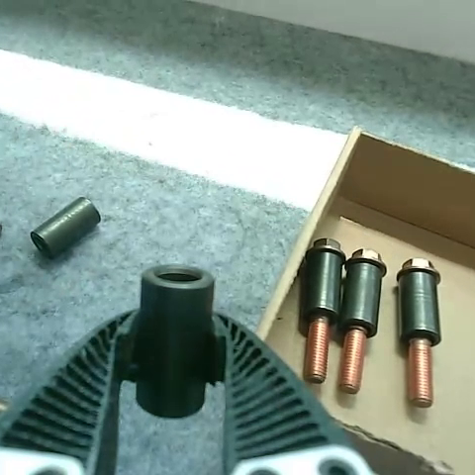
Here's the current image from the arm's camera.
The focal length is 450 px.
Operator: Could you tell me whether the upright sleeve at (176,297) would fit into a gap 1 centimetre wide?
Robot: No
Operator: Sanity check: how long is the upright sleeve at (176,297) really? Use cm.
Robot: Approximately 4.0 centimetres
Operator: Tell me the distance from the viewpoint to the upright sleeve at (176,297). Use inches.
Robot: Approximately 4.4 inches
